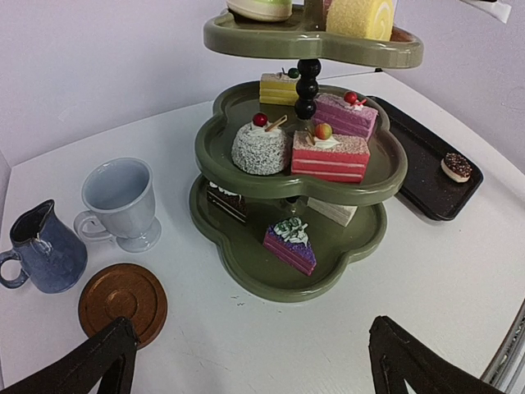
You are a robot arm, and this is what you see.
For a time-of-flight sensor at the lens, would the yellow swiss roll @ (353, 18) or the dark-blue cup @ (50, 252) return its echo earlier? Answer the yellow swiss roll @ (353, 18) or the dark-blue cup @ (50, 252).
The yellow swiss roll
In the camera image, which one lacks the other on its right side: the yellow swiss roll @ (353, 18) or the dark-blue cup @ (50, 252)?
The yellow swiss roll
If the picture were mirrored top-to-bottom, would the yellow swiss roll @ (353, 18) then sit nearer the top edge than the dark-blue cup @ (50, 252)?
No
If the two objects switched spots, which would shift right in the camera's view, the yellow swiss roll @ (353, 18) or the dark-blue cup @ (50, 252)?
The dark-blue cup
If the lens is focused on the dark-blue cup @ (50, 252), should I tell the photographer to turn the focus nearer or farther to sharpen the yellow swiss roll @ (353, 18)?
Nearer
